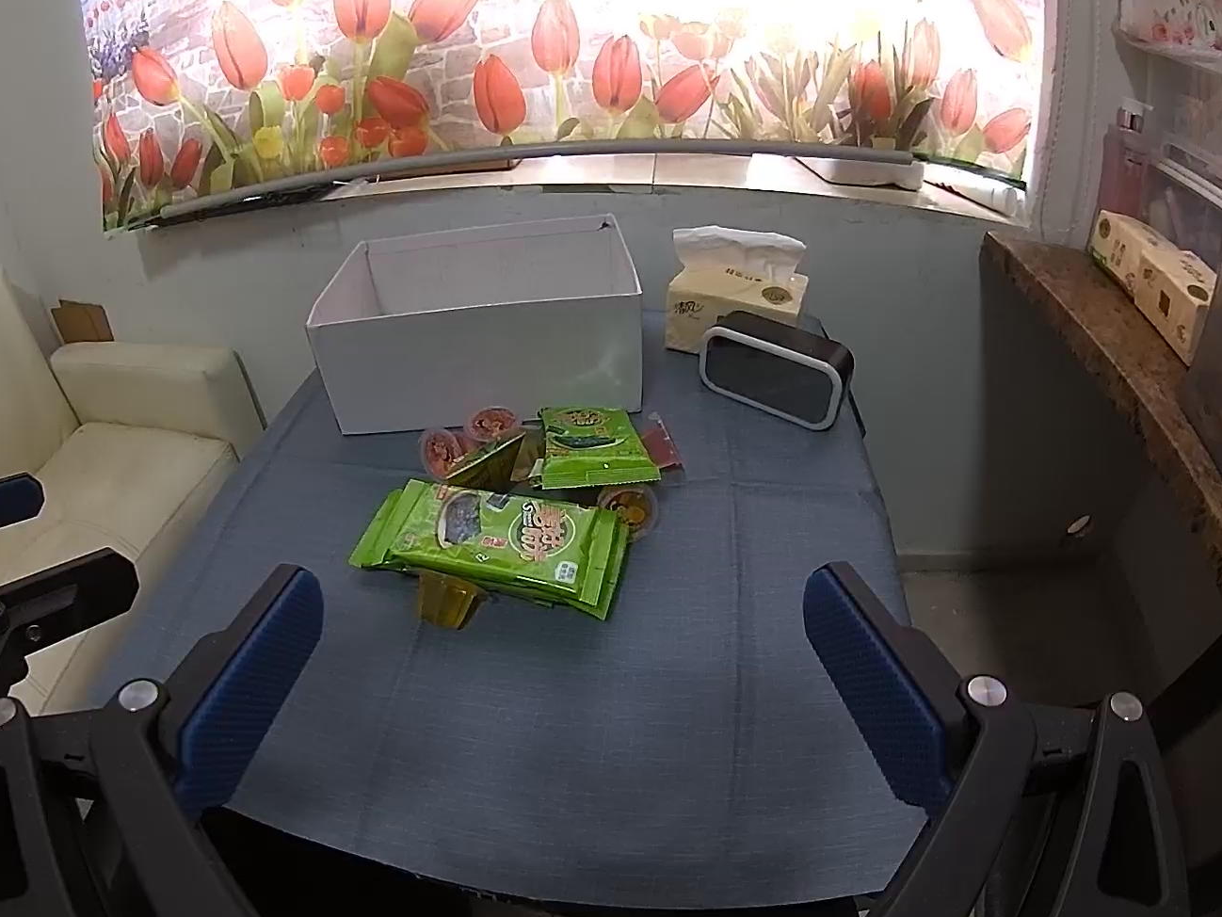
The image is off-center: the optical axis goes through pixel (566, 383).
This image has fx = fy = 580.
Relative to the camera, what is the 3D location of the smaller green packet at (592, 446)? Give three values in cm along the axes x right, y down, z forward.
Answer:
(2.5, 3.2, 41.7)
